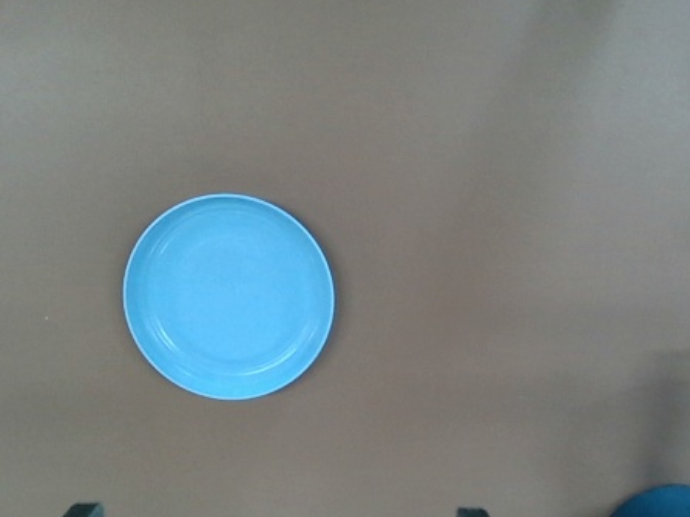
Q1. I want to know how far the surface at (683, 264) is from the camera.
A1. 0.593 metres

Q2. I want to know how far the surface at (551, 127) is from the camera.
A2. 0.570 metres

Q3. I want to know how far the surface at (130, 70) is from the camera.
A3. 0.552 metres

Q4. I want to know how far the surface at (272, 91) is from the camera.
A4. 0.558 metres

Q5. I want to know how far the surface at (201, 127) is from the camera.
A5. 0.562 metres

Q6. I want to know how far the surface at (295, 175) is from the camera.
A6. 0.570 metres

